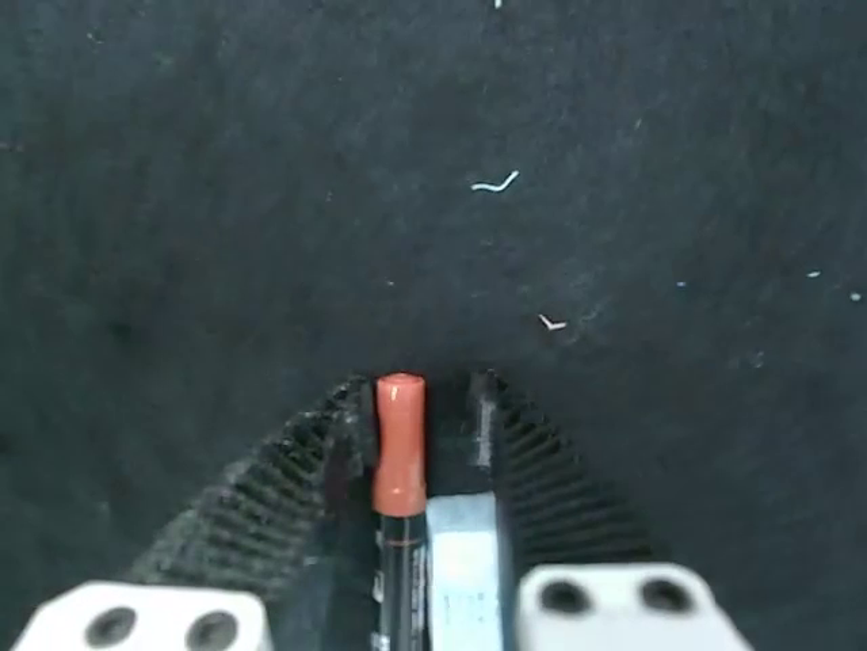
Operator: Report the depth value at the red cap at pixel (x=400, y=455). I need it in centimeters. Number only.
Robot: 11.6
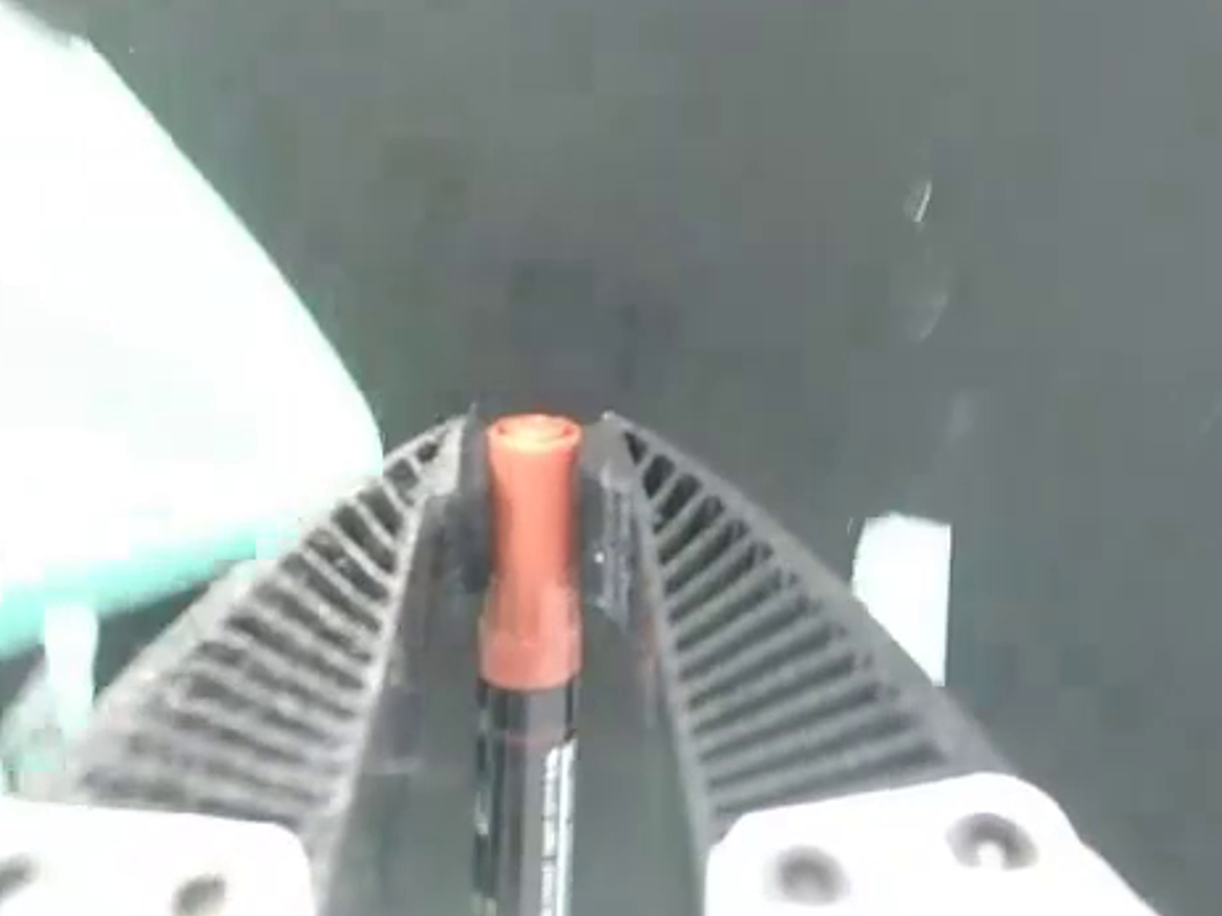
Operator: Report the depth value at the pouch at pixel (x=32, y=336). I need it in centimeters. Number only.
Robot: 26.5
